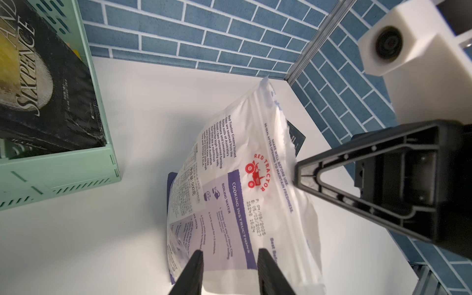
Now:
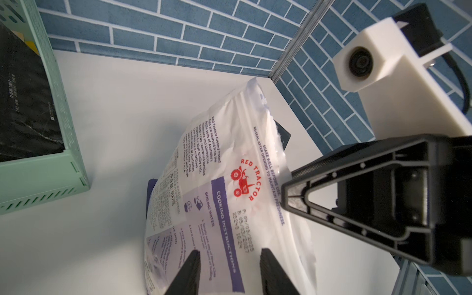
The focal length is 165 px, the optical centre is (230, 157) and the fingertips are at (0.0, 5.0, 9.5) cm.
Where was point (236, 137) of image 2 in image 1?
[250, 134]
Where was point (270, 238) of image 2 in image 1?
[280, 224]
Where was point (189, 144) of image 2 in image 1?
[207, 141]
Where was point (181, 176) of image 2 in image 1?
[200, 169]
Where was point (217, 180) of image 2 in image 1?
[233, 172]
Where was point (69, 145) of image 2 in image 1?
[109, 140]
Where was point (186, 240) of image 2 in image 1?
[206, 226]
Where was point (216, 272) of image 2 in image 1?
[233, 252]
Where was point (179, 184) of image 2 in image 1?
[198, 176]
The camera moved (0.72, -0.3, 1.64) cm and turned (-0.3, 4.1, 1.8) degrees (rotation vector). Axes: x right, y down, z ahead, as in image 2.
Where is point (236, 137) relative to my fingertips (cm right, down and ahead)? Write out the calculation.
In image 1: (250, 134)
Lens distortion: small
Corrected for the turn = (250, 134) rotated by (0.3, -4.1, -1.8) degrees = (237, 133)
Parallax in y = 133 - 137 = -4 px, too small to triangulate
Depth ~ 11.4 cm
Right of the camera = (x - centre x) * depth / focal length = (236 - 230) * 11.4 / 165 = 0.4 cm
Down from the camera = (y - centre y) * depth / focal length = (137 - 157) * 11.4 / 165 = -1.4 cm
Offset = (right, down, depth) - fingertips = (0.4, -1.4, 11.4) - (0.0, 5.0, 9.5) = (0.4, -6.4, 1.9) cm
Between the fingers? no
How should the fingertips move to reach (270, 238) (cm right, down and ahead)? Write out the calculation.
In image 1: (280, 224)
Lens distortion: small
Corrected for the turn = (280, 224) rotated by (0.3, -4.1, -1.8) degrees = (269, 220)
Parallax in y = 220 - 238 = -18 px
Pixels from centre = 220 - 157 = 63 px
Depth = (focal length * move down - pixels from centre * move ahead) / parallax = (165 * (-0.3) - 63 * 1.64) / (-18) = (-49.5 - 103.32) / (-18) = -152.82 / (-18) = 8.5 cm
Right of the camera ~ 2.0 cm
Down from the camera ~ 3.8 cm
Offset = (right, down, depth) - fingertips = (2.0, 3.8, 8.5) - (0.0, 5.0, 9.5) = (2.0, -1.2, -1.0) cm
Between the fingers? maybe
